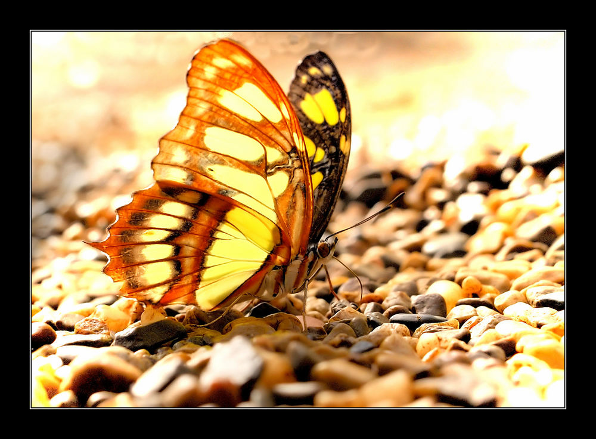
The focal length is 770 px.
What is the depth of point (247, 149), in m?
0.163
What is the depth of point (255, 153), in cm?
16.3
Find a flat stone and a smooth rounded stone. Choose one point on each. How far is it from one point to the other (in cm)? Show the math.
Flat stone: at (150, 334), depth ≈ 16.3 cm
Smooth rounded stone: at (99, 374), depth ≈ 14.7 cm
Difference in the image plane ≈ 0.8 cm
Depth difference = 16.3 - 14.7 = 1.6 cm
Total distance = √(difference in the image plane² + depth difference²) = √(0.8² + 1.6²) = 1.8 cm
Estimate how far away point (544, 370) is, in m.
0.146
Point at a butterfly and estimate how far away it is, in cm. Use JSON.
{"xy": [238, 187], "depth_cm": 16.7}
